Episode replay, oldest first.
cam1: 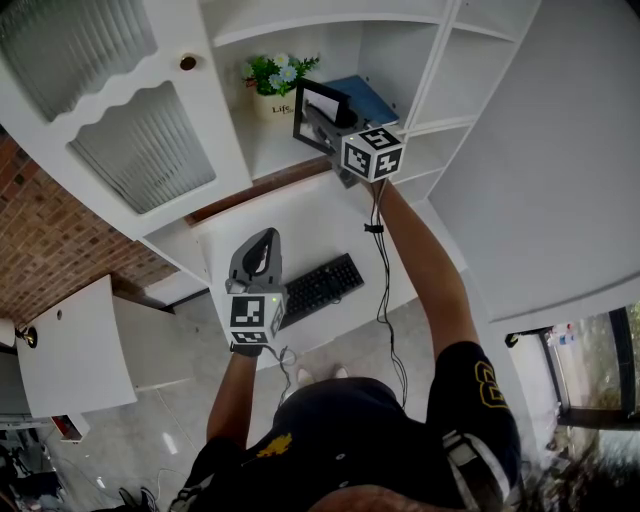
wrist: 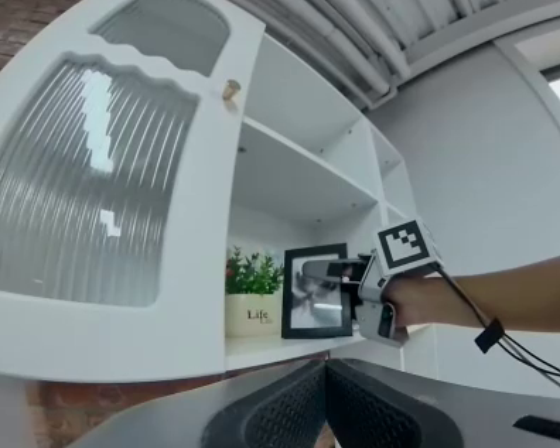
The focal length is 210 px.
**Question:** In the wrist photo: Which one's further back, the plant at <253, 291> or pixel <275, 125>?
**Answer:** I'd go with pixel <275, 125>.

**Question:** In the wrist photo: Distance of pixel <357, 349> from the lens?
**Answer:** It's roughly 0.463 meters from the lens.

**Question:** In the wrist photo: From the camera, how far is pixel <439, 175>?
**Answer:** 0.910 meters from the camera.

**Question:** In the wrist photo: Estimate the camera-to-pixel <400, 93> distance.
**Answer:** Approximately 1.236 meters.

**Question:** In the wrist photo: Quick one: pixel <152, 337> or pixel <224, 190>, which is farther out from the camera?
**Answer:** Pixel <224, 190> is the farther one.

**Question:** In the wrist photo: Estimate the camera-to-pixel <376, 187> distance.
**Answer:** 0.534 meters or so.

